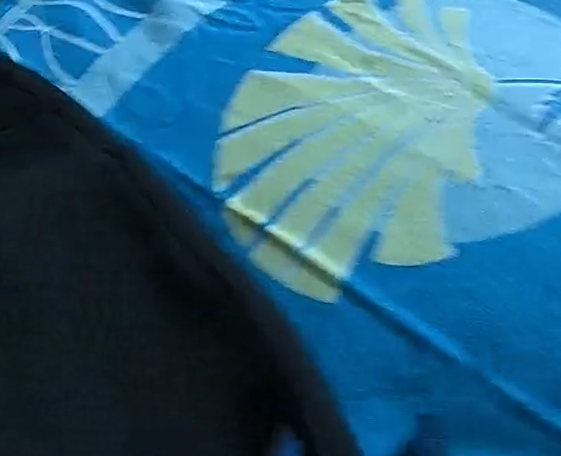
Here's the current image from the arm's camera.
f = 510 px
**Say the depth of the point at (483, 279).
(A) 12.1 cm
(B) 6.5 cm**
A

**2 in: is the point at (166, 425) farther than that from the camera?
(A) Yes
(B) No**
A

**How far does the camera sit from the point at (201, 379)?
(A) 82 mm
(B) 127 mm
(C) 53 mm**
B

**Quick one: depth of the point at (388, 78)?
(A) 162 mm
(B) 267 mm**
A

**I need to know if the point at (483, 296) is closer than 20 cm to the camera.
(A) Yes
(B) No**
A

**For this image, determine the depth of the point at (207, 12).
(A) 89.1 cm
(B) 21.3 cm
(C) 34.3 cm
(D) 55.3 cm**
B

